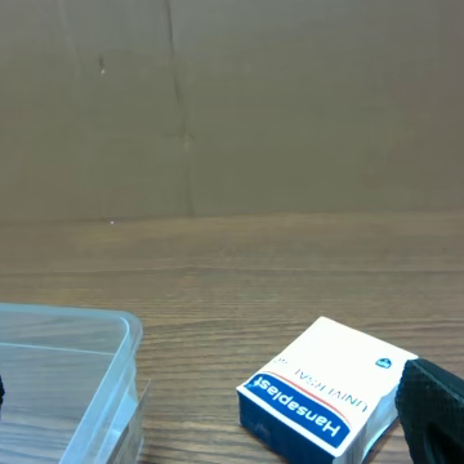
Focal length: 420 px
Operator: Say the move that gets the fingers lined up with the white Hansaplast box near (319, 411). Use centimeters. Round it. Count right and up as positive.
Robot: 8, -14
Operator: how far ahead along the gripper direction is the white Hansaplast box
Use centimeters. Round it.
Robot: 12
